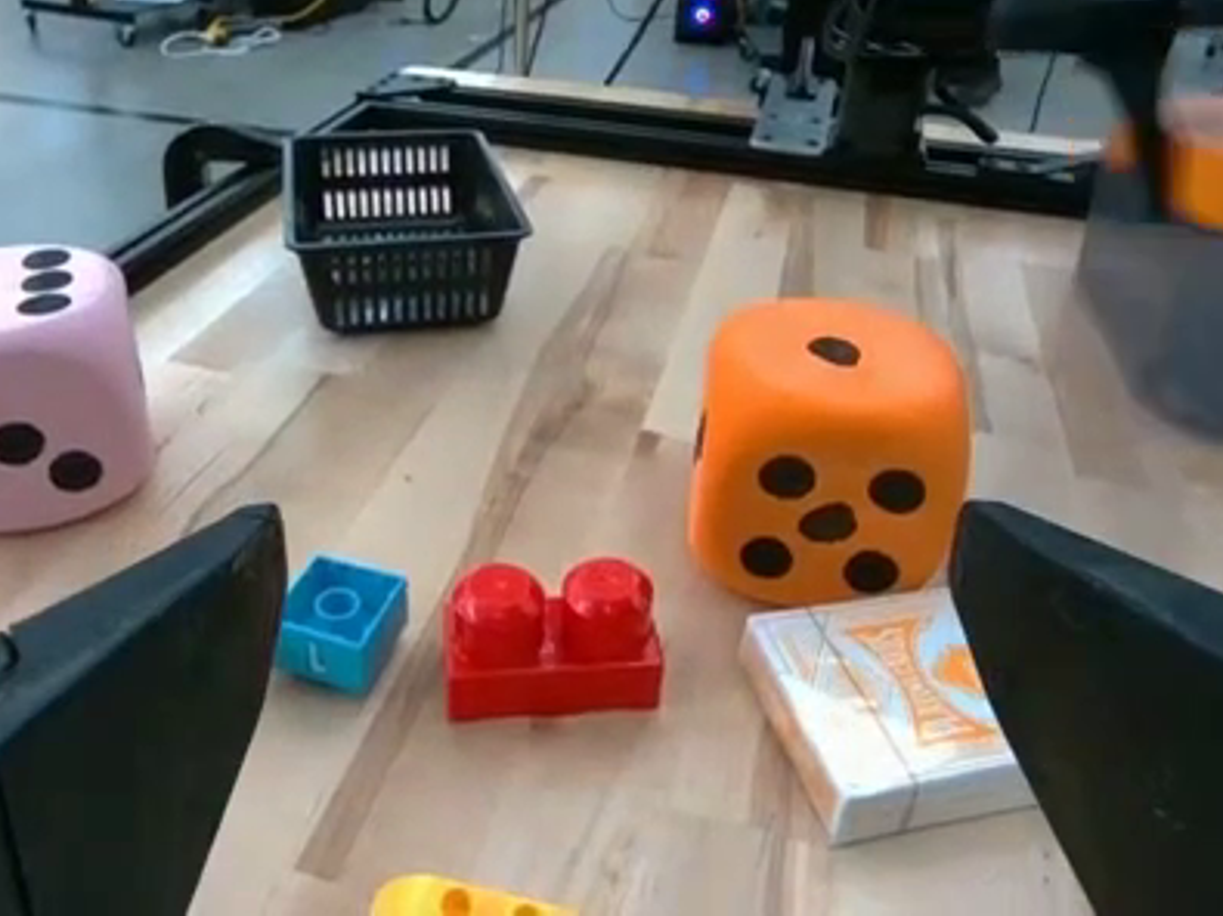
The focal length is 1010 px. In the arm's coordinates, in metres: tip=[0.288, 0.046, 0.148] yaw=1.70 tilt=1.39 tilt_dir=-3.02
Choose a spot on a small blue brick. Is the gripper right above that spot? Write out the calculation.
Small blue brick: pixel (348, 595)
Going straight down, the gripper lands: below the picture
Error right in the picture ≈ -0.066 m
Error up in the picture ≈ 0.143 m
Picture right, in the arm's axes = (cos(yaw), sin(yaw)) = (cos(1.70), sin(1.70)) = (-0.129, 0.992)
Picture up, in the arm's axes = (-sin(yaw), cos(yaw)) = (-0.992, -0.129)
Move = error right * picture right + error up * picture up = -0.066 * (-0.129, 0.992) + 0.143 * (-0.992, -0.129) = (-0.133, -0.084) m
Goal = tip + move = (0.288, 0.046) + (-0.133, -0.084) = (0.155, -0.038) m
Length of the move = sqrt((-0.133)^2 + (-0.084)^2) = 0.157 m
Lined up (within 0.02 m)? 0.157 >= 0.02, so no
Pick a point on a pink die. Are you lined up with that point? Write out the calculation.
Pink die: pixel (10, 375)
Going straight down, the gripper lands: below the picture
Error right in the picture ≈ -0.181 m
Error up in the picture ≈ 0.193 m
Picture right, in the arm's axes = (cos(yaw), sin(yaw)) = (cos(1.70), sin(1.70)) = (-0.129, 0.992)
Picture up, in the arm's axes = (-sin(yaw), cos(yaw)) = (-0.992, -0.129)
Move = error right * picture right + error up * picture up = -0.181 * (-0.129, 0.992) + 0.193 * (-0.992, -0.129) = (-0.168, -0.204) m
Goal = tip + move = (0.288, 0.046) + (-0.168, -0.204) = (0.120, -0.158) m
Length of the move = sqrt((-0.168)^2 + (-0.204)^2) = 0.264 m
Lined up (within 0.02 m)? 0.264 >= 0.02, so no
